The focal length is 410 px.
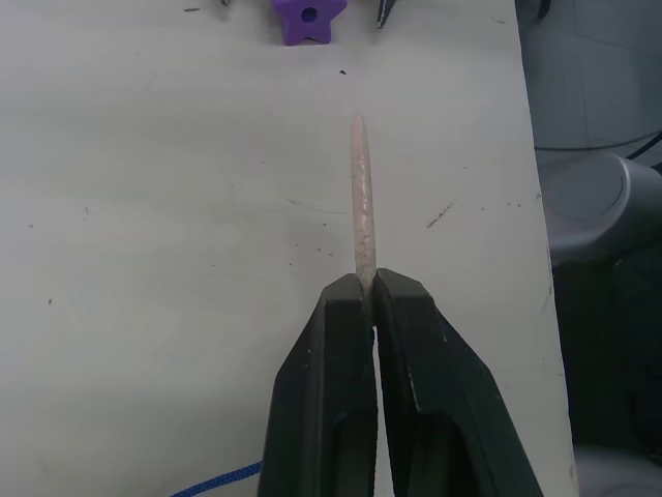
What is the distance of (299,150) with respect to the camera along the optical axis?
16.1cm

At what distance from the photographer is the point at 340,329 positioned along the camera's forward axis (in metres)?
0.07

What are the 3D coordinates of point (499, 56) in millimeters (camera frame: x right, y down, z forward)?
(84, -95, 200)

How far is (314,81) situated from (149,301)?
0.377ft

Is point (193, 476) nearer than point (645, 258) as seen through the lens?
Yes

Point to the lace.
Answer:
[218, 483]

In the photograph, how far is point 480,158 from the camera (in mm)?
169

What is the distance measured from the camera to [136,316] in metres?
0.13

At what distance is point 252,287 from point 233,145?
60mm

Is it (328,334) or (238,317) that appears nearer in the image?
(328,334)

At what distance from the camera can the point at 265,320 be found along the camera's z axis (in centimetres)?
13.1

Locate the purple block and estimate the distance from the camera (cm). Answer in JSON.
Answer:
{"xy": [306, 19], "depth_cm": 18.0}

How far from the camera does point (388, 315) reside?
0.247 feet

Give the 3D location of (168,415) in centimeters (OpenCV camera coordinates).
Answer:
(-4.7, 4.9, 11.6)

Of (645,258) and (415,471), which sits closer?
(415,471)

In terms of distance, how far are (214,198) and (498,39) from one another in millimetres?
166

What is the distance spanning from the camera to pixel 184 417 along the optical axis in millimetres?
116

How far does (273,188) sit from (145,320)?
0.06m

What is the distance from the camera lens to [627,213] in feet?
0.97
